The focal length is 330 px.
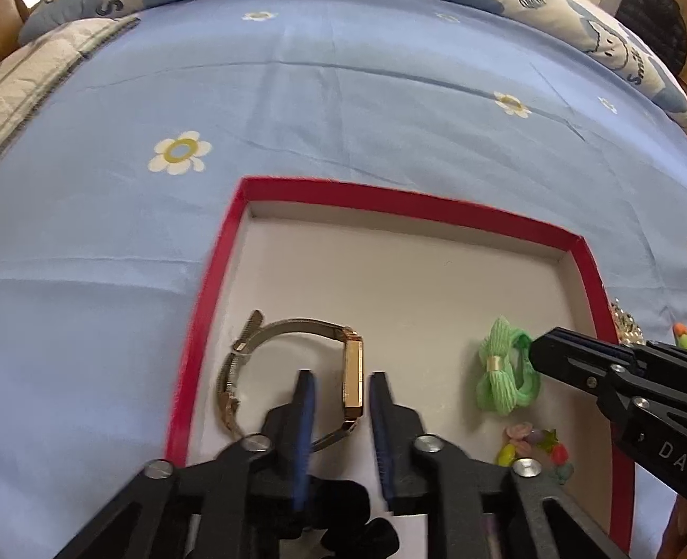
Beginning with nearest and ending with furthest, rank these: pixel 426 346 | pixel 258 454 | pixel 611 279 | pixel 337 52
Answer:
pixel 258 454 → pixel 426 346 → pixel 611 279 → pixel 337 52

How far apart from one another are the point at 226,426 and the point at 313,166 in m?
0.158

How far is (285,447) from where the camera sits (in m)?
0.077

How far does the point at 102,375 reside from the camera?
0.401 ft

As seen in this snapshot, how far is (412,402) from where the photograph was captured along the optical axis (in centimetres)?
13.6

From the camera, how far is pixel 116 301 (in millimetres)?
142

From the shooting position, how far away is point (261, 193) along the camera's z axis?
16.8 centimetres

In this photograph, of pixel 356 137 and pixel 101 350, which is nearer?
pixel 101 350

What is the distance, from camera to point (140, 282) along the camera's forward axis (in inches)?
5.85

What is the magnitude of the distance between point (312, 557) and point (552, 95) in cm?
51.8

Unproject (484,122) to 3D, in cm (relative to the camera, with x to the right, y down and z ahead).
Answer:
(12.6, -14.3, 25.3)

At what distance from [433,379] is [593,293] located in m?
0.120

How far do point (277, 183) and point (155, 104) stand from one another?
7.08 inches

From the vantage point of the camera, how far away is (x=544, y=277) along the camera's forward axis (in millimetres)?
180

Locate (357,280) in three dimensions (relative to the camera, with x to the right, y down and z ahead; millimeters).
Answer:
(7, 0, 164)

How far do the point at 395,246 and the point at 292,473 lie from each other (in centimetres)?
13.2

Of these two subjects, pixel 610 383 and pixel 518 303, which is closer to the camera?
pixel 610 383

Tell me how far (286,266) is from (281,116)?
0.132 m

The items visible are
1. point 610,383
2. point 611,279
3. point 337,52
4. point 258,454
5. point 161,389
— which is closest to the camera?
point 258,454

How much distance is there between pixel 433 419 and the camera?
5.25 inches

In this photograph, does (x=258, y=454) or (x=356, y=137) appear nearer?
(x=258, y=454)

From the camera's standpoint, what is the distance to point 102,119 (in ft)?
0.711

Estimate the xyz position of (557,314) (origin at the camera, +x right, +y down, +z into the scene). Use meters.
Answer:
(0.131, 0.019, 0.169)
